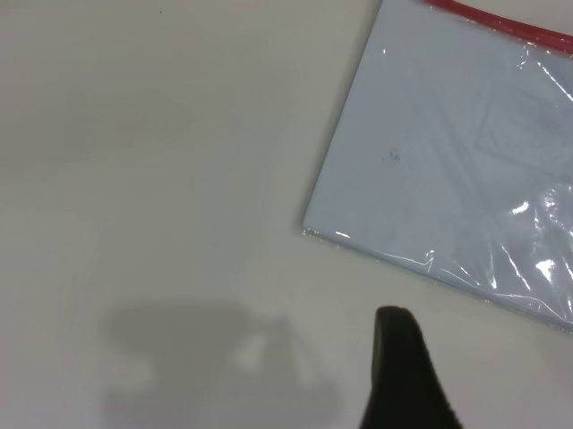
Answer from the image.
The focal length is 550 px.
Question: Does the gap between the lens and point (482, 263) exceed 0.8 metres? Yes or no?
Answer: no

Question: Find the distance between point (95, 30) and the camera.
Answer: Roughly 0.435 metres from the viewpoint.

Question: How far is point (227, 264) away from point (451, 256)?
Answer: About 0.173 metres, straight-line.

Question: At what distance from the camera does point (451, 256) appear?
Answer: Looks like 0.427 metres.

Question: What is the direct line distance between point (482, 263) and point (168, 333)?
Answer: Around 0.243 metres, point to point.

